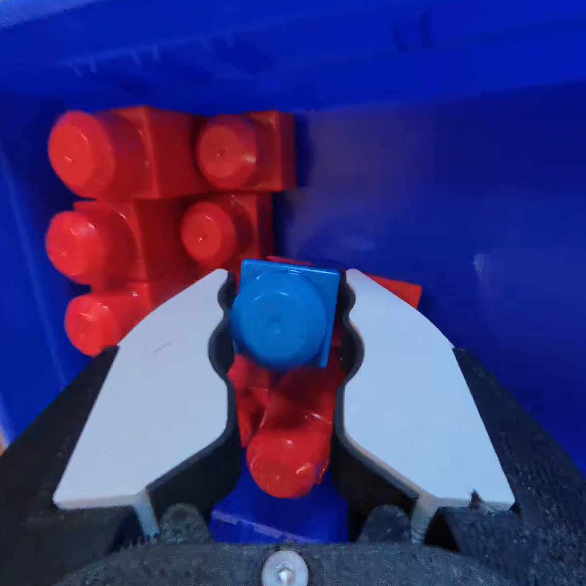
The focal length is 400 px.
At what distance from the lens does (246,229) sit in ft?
0.568

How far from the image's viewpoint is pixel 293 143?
0.579ft

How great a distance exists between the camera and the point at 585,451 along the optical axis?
0.173 meters

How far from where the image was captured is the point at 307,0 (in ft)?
0.283

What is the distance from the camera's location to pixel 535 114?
14.7 centimetres

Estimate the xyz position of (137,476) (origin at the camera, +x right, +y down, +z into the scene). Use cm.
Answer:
(-2.6, 3.0, 6.4)

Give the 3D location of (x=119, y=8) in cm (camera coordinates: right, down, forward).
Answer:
(-3.8, -6.2, 8.9)

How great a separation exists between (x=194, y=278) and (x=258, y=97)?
82 mm

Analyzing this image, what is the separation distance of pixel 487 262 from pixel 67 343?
0.594 feet

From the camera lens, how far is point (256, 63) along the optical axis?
4.70 inches

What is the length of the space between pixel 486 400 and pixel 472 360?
13 millimetres

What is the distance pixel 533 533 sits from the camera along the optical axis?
58mm

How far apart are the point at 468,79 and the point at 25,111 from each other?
0.513 ft

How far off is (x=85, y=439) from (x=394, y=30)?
0.113 metres

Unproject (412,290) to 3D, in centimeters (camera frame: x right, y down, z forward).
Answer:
(5.1, -0.1, 17.1)

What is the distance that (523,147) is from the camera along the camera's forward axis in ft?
0.496

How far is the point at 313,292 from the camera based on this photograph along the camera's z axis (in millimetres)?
114
